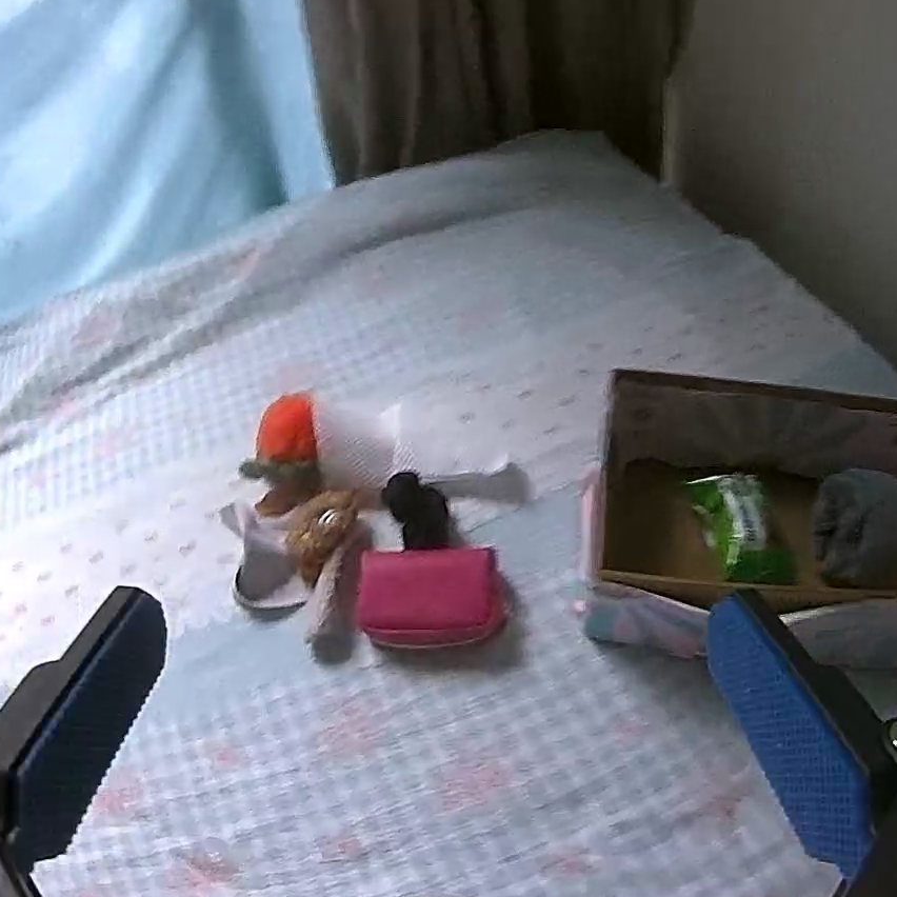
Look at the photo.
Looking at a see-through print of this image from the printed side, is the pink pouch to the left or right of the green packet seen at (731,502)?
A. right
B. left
B
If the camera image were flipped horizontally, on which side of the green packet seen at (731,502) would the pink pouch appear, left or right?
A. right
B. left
A
